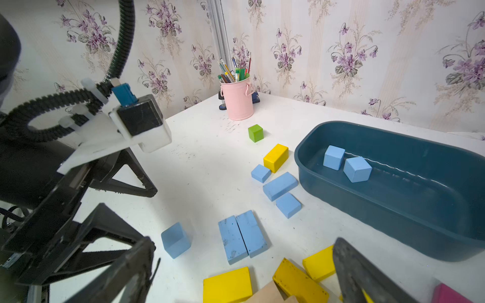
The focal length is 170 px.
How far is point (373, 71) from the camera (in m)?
0.457
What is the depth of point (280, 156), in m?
0.363
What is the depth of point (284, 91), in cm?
67.7
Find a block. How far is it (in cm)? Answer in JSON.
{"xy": [228, 287], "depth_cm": 21.2}
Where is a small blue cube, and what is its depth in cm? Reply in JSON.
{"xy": [357, 169], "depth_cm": 30.3}
